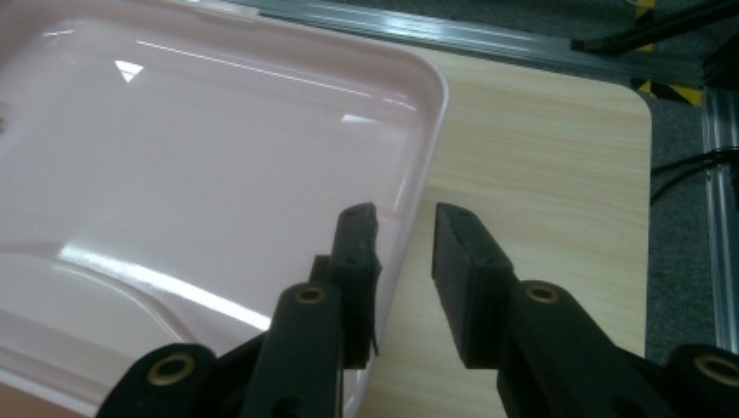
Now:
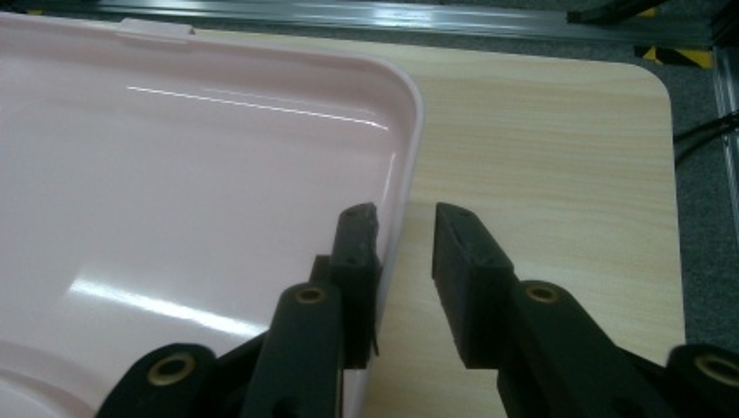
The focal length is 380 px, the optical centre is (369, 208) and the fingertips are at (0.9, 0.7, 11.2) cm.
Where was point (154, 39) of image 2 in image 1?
[226, 16]
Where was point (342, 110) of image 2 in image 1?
[377, 91]
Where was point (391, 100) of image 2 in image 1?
[422, 87]
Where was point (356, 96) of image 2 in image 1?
[392, 81]
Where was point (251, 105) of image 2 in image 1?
[297, 79]
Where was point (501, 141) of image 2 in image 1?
[501, 140]
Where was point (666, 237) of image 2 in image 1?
[637, 234]
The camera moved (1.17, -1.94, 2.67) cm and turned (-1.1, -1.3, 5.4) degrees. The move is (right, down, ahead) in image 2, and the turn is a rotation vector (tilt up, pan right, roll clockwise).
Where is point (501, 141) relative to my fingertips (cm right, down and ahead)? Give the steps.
Match in image 1: (501, 140)
Lens distortion: small
Without the rotation = (501, 140) rotated by (1.1, 1.3, -5.4) degrees = (504, 119)
Parallax in y = 119 - 141 = -22 px
Pixels from centre = 119 - 208 = -89 px
Depth = (focal length * move down - pixels from centre * move ahead) / parallax = (380 * (-1.94) - (-89) * 2.67) / (-22) = (-737.2 - (-237.63)) / (-22) = -499.57 / (-22) = 22.7 cm
Right of the camera = (x - centre x) * depth / focal length = (501 - 369) * 22.7 / 380 = 7.9 cm
Down from the camera = (y - centre y) * depth / focal length = (141 - 208) * 22.7 / 380 = -4.0 cm
From the fingertips = (right, down, depth) - fingertips = (7.9, -4.0, 22.7) - (0.9, 0.7, 11.2) = (7.0, -4.7, 11.5) cm
Between the fingers? no
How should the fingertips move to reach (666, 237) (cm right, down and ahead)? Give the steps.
Match in image 1: (637, 234)
Lens distortion: small
Without the rotation = (637, 234) rotated by (1.1, 1.3, -5.4) degrees = (651, 201)
Parallax in y = 201 - 237 = -36 px
Pixels from centre = 201 - 208 = -7 px
Depth = (focal length * move down - pixels from centre * move ahead) / parallax = (380 * (-1.94) - (-7) * 2.67) / (-36) = (-737.2 - (-18.69)) / (-36) = -718.51 / (-36) = 20.0 cm
Right of the camera ~ 15.9 cm
Down from the camera ~ 1.5 cm
From the fingertips = (right, down, depth) - fingertips = (15.9, 1.5, 20.0) - (0.9, 0.7, 11.2) = (15.0, 0.8, 8.8) cm
Between the fingers? no
